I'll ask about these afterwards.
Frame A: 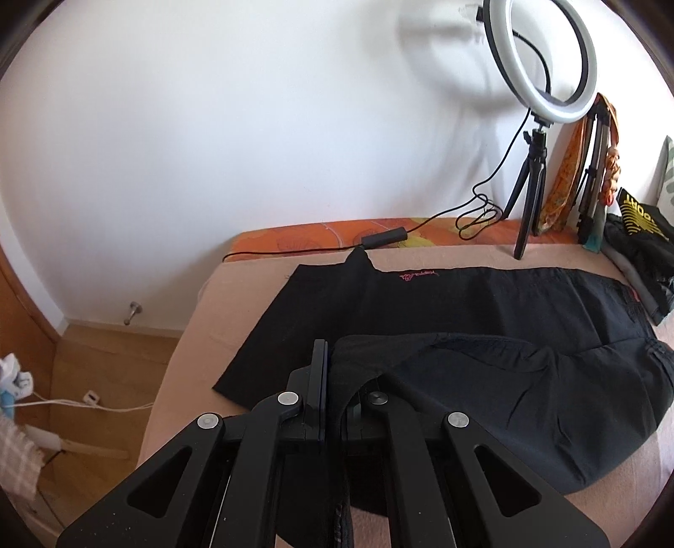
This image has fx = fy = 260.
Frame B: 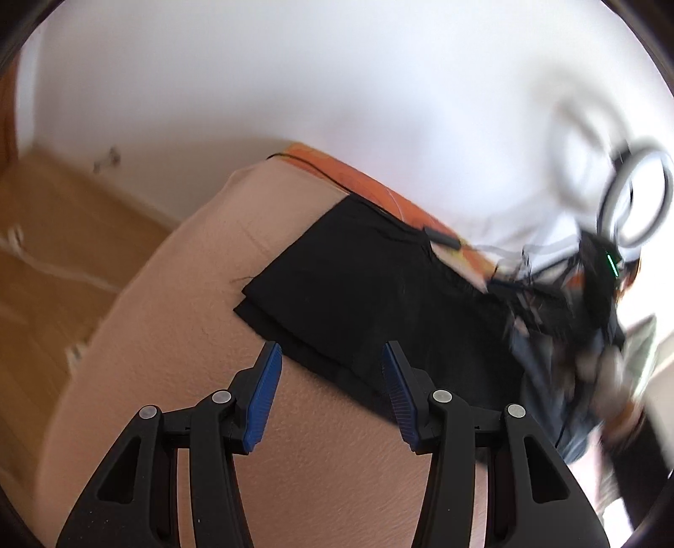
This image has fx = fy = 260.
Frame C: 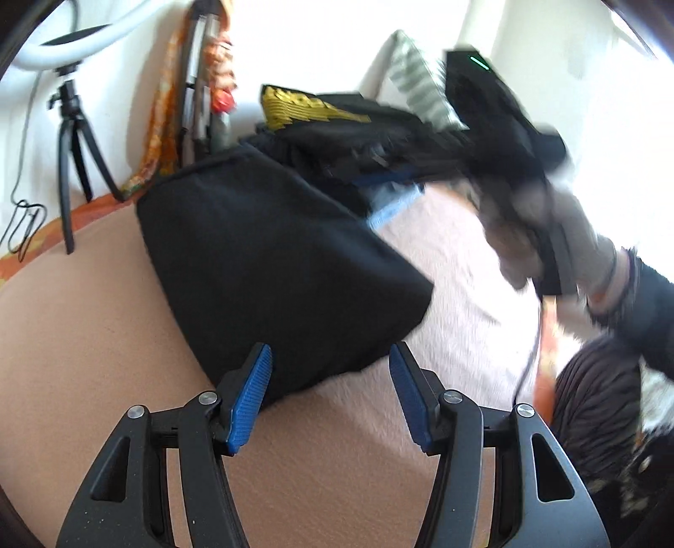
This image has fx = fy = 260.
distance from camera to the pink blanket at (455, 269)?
30.7 cm.
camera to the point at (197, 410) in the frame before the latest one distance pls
6.6 cm.
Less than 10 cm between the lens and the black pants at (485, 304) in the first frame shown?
Nope.
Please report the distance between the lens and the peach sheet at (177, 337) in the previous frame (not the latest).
13.5 cm.
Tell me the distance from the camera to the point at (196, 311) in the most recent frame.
16.3 cm.
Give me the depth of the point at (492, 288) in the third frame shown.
29.5 cm.
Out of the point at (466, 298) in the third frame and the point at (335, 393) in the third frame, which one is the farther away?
The point at (466, 298) in the third frame.
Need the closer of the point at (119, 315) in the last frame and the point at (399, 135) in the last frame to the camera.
The point at (119, 315) in the last frame.
